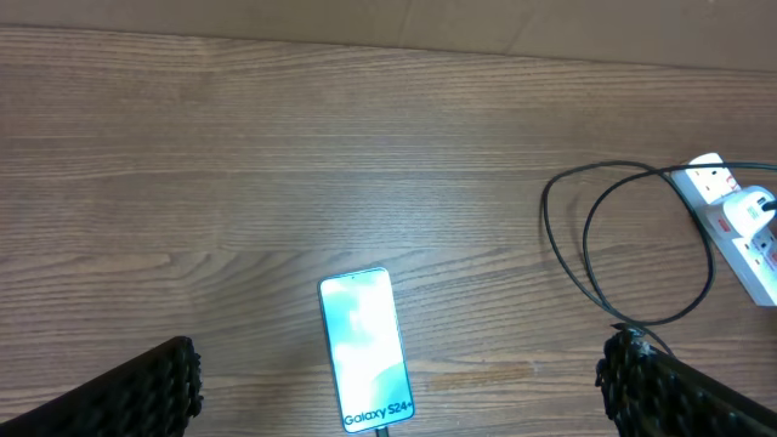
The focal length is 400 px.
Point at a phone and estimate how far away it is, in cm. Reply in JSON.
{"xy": [357, 295], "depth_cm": 42.2}
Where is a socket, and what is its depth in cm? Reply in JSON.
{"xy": [705, 183], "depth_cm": 50.4}
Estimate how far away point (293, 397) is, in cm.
40.0
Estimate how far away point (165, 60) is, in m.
0.448
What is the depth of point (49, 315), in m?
0.379
